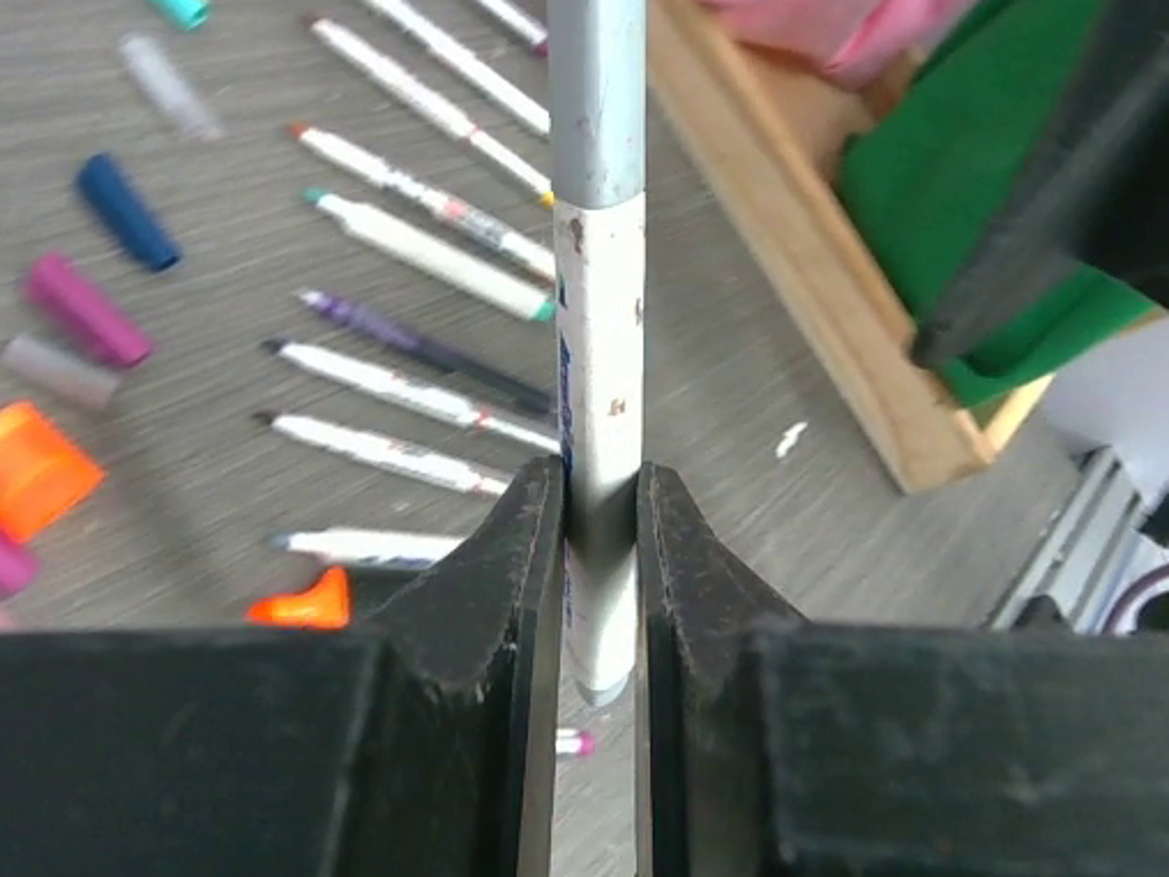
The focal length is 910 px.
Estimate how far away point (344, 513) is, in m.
0.310
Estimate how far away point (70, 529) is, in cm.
25.8
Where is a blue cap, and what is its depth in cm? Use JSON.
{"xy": [104, 185], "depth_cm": 29.3}
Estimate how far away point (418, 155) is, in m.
0.392
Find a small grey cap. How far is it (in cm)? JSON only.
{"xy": [88, 386], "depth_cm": 26.6}
